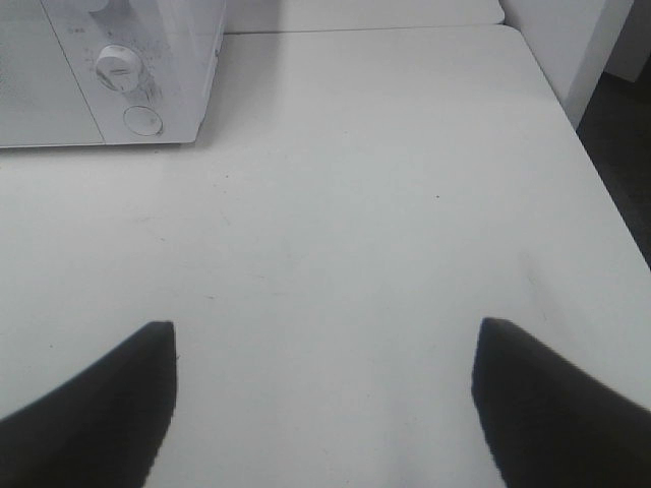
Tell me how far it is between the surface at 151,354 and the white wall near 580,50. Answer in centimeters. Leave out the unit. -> 57.4
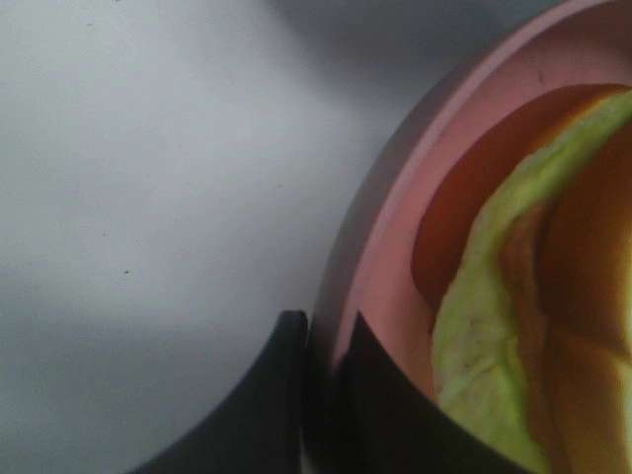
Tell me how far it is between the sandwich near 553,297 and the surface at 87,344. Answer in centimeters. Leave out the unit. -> 18.7
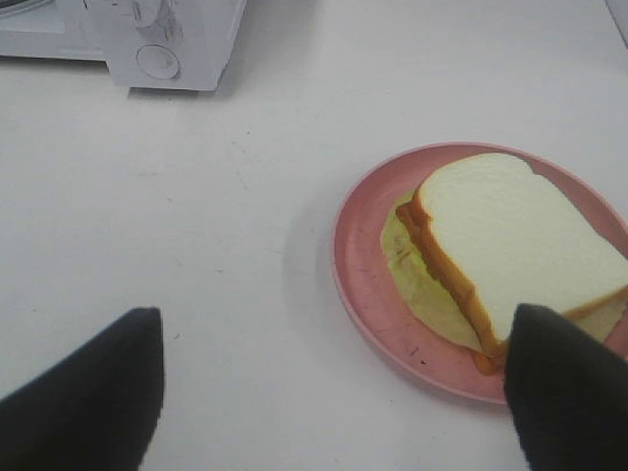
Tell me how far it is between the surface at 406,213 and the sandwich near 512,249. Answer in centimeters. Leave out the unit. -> 7.7
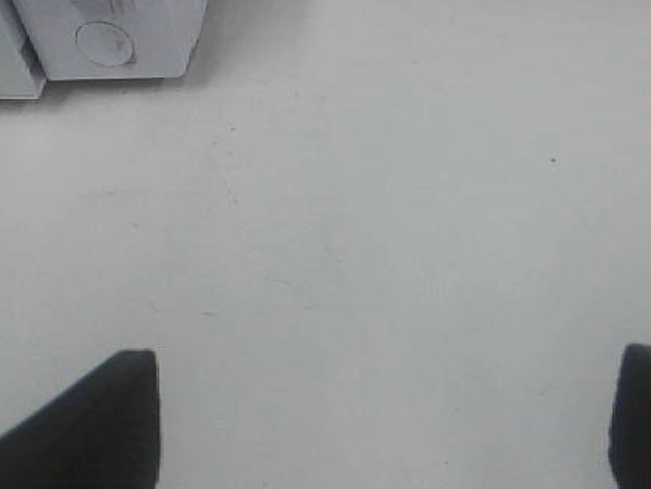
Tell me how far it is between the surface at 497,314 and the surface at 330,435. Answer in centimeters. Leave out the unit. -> 10.9
